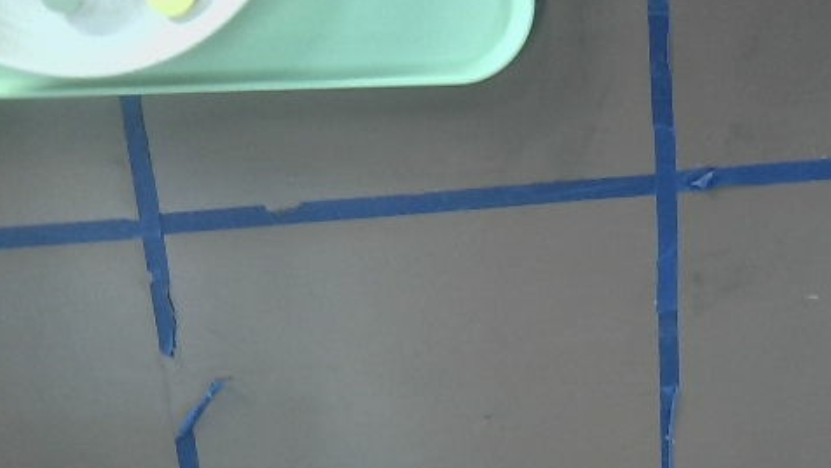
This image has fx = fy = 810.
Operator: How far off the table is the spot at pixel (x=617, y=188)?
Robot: About 0.0 centimeters
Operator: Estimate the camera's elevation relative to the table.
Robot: About 38.3 centimeters
